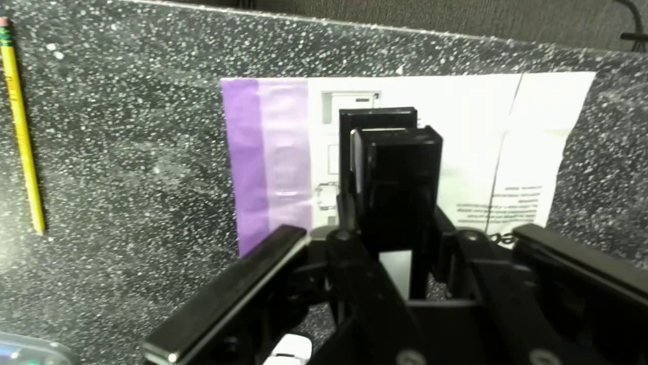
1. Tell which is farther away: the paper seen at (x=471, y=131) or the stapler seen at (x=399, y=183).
paper
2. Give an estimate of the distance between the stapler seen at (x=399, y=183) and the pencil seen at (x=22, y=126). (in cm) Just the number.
31
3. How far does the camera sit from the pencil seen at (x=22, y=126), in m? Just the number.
0.29
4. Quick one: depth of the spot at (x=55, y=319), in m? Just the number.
0.38
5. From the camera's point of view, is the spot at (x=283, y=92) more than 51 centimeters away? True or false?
false
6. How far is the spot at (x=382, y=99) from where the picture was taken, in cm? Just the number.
29
